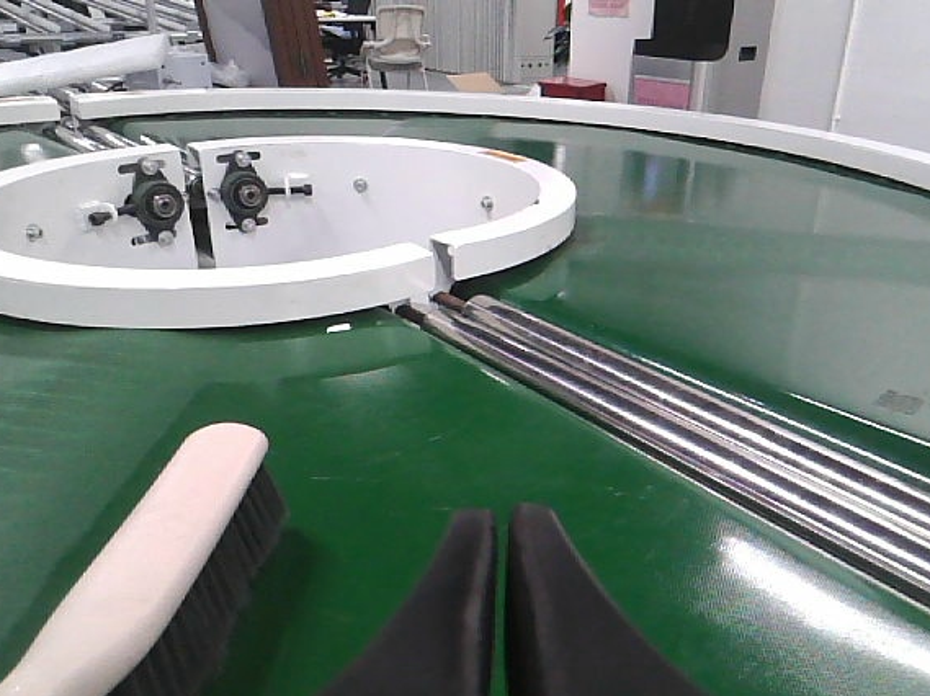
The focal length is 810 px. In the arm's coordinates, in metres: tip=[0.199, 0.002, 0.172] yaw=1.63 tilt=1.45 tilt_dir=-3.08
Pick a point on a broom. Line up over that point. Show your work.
Broom: pixel (133, 590)
Going straight down, the gripper lands at: (500, 568)
Error right in the image ≈ -0.114 m
Error up in the image ≈ 0.107 m (as if seen from straight overhead; perspective puts the point's pixel below the landing spot)
Image right, in the arm's axes = (cos(yaw), sin(yaw)) = (cos(1.63), sin(1.63)) = (-0.059, 0.998)
Image up, in the arm's axes = (-sin(yaw), cos(yaw)) = (-0.998, -0.059)
Move = error right * image right + error up * image up = -0.114 * (-0.059, 0.998) + 0.107 * (-0.998, -0.059) = (-0.100, -0.120) m
New position = tip + move = (0.199, 0.002) + (-0.100, -0.120) = (0.099, -0.118) m
Length of the move = sqrt((-0.100)^2 + (-0.120)^2) = 0.156 m
Already lined up (within 0.02 m)? 0.156 >= 0.02, so no
